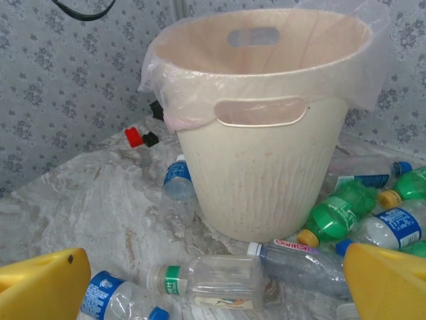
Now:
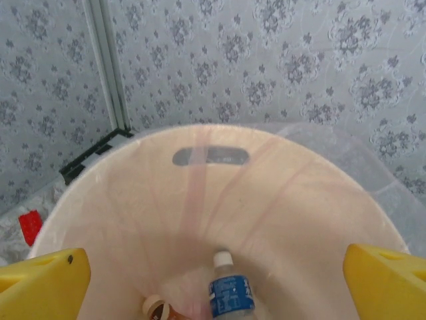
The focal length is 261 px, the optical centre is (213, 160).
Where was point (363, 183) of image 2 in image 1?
[348, 11]
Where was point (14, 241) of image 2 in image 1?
[121, 145]
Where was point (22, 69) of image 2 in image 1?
[129, 30]
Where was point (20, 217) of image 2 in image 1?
[125, 130]
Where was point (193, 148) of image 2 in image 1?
[240, 31]
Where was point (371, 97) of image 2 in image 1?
out of view
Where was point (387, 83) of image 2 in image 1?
out of view
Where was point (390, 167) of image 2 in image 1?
[411, 58]
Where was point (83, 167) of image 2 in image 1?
hidden
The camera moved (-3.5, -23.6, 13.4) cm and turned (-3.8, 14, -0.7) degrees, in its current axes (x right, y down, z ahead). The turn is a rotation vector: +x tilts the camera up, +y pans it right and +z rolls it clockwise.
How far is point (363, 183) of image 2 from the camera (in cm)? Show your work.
In image 1: (348, 11)
Lens distortion: small
Corrected for the turn = (348, 11) rotated by (3.8, -14, 0.7) degrees = (280, 3)
Parallax in y = 3 - 183 = -180 px
Pixels from centre = 3 - 160 = -157 px
Depth = (focal length · move down - pixels from centre · move ahead) / parallax = (261 · (-23.6) - (-157) · 13.4) / (-180) = (-6159.6 - (-2103.8)) / (-180) = -4055.8 / (-180) = 22.5 cm
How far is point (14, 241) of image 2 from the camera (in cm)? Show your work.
In image 1: (121, 145)
Lens distortion: small
Corrected for the turn = (121, 145) rotated by (3.8, -14, 0.7) degrees = (40, 123)
Parallax in y = 123 - 241 = -118 px
Pixels from centre = 123 - 160 = -37 px
Depth = (focal length · move down - pixels from centre · move ahead) / parallax = (261 · (-23.6) - (-37) · 13.4) / (-118) = (-6159.6 - (-495.8)) / (-118) = -5663.8 / (-118) = 48.0 cm
